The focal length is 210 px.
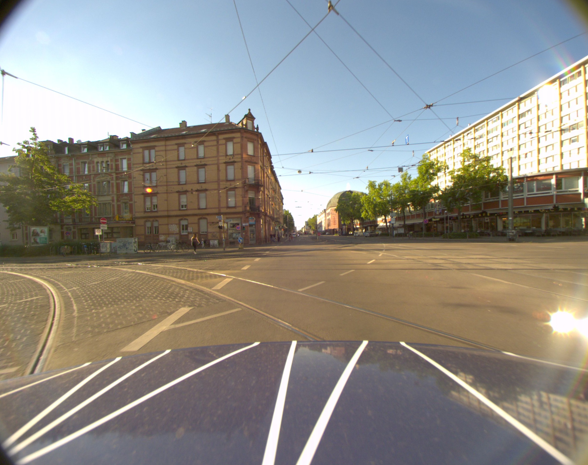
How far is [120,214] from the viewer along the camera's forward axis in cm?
3321

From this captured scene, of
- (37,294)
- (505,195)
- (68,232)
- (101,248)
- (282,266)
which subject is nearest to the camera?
(37,294)

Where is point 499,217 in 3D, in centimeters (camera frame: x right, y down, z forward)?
(3079, -226, 3142)

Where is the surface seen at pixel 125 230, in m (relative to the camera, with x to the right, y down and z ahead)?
(-26.86, -0.26, 33.63)

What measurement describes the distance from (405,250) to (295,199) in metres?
48.3

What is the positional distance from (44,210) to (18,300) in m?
29.3

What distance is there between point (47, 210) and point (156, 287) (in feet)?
102

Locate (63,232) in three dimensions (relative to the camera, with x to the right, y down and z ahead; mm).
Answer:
(-38415, 131, 35071)

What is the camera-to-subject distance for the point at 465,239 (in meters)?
12.0

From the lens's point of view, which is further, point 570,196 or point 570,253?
point 570,196

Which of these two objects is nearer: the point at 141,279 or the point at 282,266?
the point at 141,279

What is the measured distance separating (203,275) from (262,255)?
7.10 m

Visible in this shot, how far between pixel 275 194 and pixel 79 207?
112 feet

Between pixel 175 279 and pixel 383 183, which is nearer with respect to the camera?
pixel 175 279

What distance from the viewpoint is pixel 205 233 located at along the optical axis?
103ft

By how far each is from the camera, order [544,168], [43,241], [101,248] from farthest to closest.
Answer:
[544,168]
[43,241]
[101,248]

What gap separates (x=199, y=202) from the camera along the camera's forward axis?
31360mm

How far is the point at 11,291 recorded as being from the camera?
6648 mm

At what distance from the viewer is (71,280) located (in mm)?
8239

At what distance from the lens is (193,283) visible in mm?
7029

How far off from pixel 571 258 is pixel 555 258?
0.33 m

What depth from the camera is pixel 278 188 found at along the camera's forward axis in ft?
197

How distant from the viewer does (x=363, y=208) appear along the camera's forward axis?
7635 cm
